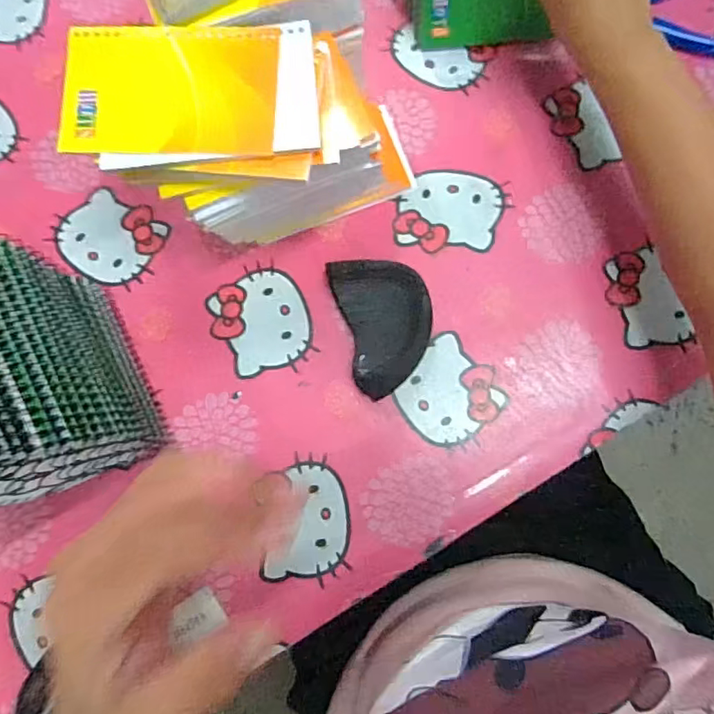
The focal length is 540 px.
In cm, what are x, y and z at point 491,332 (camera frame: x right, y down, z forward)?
(10.4, -1.9, 40.9)

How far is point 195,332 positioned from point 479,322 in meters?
0.220

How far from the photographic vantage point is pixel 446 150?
443 mm

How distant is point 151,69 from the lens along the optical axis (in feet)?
1.099

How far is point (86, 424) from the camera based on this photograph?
304 millimetres

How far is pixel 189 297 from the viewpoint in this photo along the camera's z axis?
432 millimetres

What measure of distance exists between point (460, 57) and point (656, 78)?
17.4cm

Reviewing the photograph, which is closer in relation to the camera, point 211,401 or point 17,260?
point 17,260

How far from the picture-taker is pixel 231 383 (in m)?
0.415

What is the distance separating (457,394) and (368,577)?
0.148 meters

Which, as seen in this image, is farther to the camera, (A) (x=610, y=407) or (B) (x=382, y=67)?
(B) (x=382, y=67)

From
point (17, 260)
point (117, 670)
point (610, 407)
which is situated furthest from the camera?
point (610, 407)

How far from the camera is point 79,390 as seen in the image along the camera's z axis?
315 millimetres

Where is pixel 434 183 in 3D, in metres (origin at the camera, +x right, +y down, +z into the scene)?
(0.063, -0.140, 0.437)

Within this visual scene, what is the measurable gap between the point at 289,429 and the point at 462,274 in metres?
0.180

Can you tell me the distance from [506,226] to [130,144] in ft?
0.893

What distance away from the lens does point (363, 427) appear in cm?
40.2

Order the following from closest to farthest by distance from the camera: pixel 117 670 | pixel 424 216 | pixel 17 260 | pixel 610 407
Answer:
pixel 117 670
pixel 17 260
pixel 610 407
pixel 424 216

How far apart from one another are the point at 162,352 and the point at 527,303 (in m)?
0.284

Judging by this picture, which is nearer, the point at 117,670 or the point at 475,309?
the point at 117,670

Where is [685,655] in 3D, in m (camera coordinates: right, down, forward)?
(0.154, 0.140, 0.239)

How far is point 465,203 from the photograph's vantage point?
432 millimetres

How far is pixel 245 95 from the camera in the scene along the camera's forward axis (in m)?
0.331
